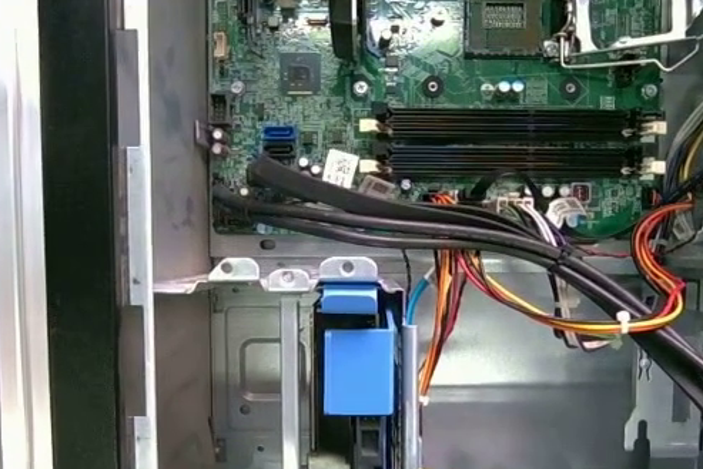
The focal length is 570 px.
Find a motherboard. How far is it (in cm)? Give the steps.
Position in the image: (387, 66)
Opposite edges: (210, 86), (659, 86)
Apparent size = 659 - 210 = 449 px
Real size ~ 24.4 cm
Distance from the camera = focal length * real size / apparent size = 570 * 24.4 / 449 = 31.0 cm
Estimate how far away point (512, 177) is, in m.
0.304
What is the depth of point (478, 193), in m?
0.287
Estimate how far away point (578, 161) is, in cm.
30.3
